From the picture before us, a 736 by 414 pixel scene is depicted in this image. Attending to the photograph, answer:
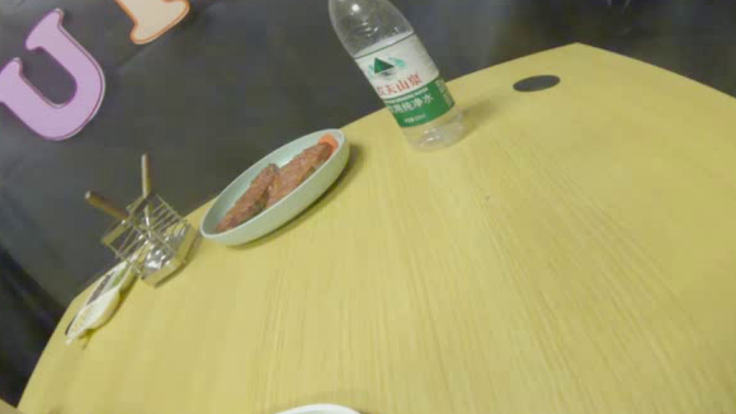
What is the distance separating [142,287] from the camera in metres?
0.527

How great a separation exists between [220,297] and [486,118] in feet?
1.116

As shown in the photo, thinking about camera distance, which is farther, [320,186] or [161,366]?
[320,186]

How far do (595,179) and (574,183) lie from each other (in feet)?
0.054

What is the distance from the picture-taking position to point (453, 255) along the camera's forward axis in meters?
0.265

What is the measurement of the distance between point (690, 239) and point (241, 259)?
39.0 centimetres

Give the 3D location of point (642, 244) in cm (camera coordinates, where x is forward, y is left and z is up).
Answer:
(20.0, -15.5, -1.4)

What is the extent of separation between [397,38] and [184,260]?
38.8 centimetres

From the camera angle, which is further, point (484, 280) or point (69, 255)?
point (69, 255)

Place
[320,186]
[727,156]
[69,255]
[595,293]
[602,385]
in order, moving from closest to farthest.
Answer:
[602,385] → [595,293] → [727,156] → [320,186] → [69,255]

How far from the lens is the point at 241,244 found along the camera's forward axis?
449 millimetres

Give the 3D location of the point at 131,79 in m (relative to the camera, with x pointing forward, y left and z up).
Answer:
(0.681, 0.450, 0.319)

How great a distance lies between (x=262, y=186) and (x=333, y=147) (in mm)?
103

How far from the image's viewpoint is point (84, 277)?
87.6 centimetres

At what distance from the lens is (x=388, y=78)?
0.367 metres

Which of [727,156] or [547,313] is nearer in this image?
[547,313]

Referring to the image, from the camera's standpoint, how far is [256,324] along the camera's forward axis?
0.306m

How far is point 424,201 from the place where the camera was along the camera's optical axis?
13.37 inches

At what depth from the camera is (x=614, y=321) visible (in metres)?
0.168

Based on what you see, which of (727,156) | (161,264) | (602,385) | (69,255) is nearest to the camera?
(602,385)

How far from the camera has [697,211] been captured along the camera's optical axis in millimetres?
200

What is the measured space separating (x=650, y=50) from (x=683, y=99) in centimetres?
35.4

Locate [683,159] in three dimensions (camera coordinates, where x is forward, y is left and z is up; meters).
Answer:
(0.245, -0.227, 0.060)
